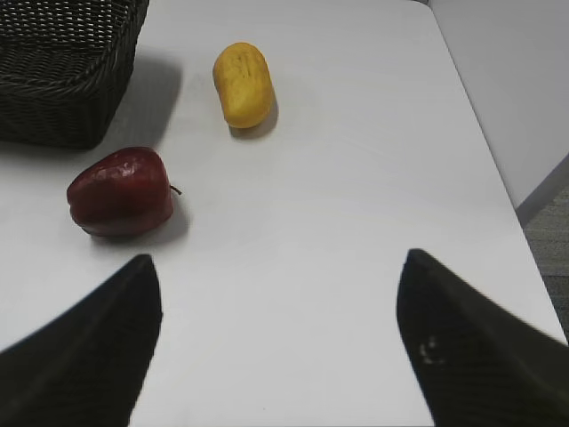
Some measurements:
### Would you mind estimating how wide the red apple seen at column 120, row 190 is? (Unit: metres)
0.080

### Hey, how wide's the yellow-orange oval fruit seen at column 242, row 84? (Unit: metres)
0.058

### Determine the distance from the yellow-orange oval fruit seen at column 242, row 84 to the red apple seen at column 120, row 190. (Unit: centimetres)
17.4

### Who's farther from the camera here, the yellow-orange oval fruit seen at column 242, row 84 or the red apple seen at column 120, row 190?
yellow-orange oval fruit

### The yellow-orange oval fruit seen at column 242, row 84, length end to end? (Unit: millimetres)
101

